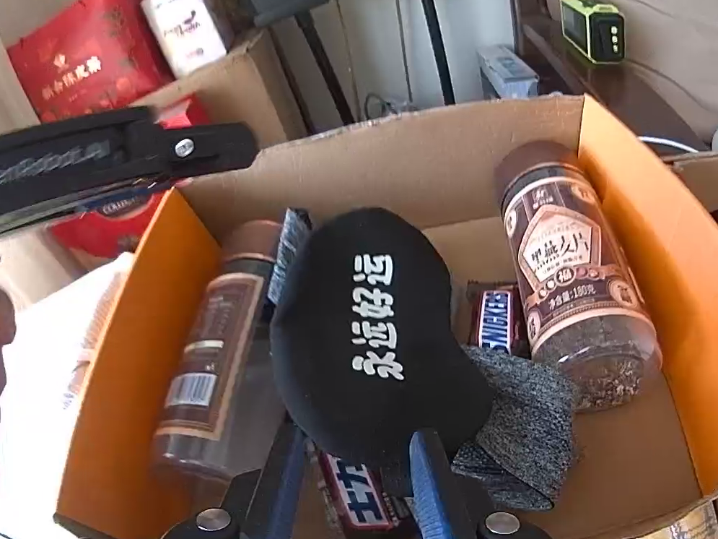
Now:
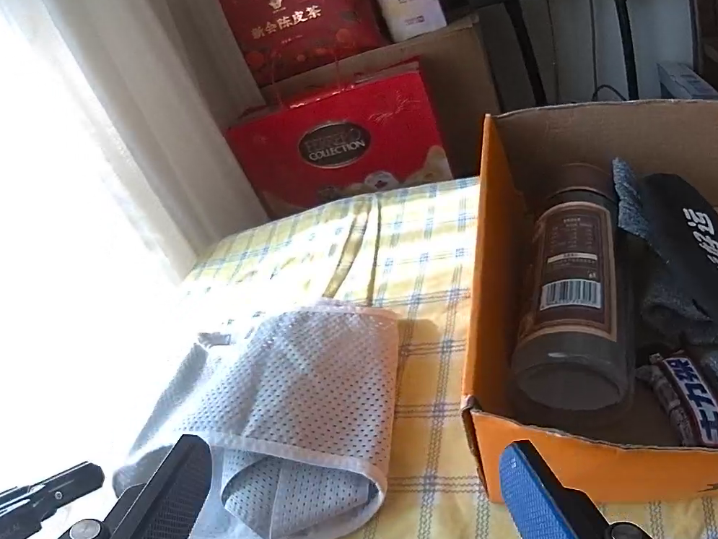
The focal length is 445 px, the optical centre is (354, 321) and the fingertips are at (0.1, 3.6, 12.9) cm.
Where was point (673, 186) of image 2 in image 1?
[355, 231]
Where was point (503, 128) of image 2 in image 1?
[190, 195]
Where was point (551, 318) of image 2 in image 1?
[165, 419]
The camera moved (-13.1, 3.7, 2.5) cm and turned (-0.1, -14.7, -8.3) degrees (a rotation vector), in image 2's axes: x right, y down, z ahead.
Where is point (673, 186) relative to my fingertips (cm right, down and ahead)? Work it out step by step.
In image 1: (355, 231)
Lens distortion: too large to triangulate
Estimated depth ≈ 22.3 cm
Right of the camera ≈ 20.6 cm
Down from the camera ≈ -8.7 cm
Offset = (right, down, depth) - fingertips = (20.6, -8.7, 22.3) - (0.1, 3.6, 12.9) = (20.5, -12.3, 9.4) cm
If I closed now, would that point be between the fingertips? no
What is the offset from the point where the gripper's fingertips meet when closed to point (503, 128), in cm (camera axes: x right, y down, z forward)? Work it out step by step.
In image 1: (190, 195)
Lens distortion: too large to triangulate
Estimated depth ≈ 28.5 cm
Right of the camera ≈ 10.6 cm
Down from the camera ≈ -13.9 cm
Offset = (right, down, depth) - fingertips = (10.6, -13.9, 28.5) - (0.1, 3.6, 12.9) = (10.5, -17.5, 15.6) cm
If I closed now, would that point be between the fingertips? no
